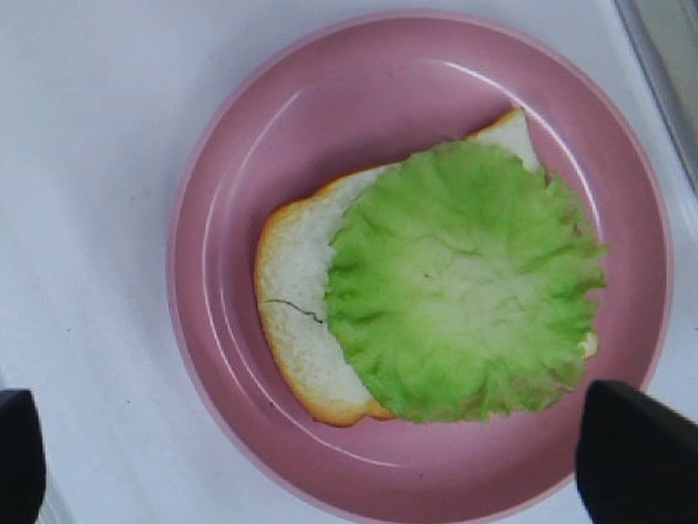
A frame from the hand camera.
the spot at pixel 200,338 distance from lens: 27cm.
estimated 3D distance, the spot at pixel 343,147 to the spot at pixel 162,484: 17cm.
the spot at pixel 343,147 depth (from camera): 30cm.
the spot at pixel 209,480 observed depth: 29cm.
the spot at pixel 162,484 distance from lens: 29cm.
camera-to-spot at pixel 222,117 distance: 26cm.
